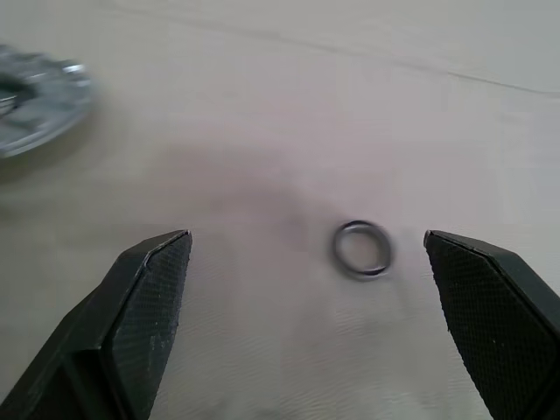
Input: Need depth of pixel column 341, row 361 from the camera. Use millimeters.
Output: 97
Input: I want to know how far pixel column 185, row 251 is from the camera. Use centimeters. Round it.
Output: 9
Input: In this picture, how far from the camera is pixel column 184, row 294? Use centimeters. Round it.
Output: 10
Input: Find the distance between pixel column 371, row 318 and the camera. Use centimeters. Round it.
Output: 10
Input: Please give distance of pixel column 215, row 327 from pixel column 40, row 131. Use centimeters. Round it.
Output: 9
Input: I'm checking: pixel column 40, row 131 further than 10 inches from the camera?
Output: Nope
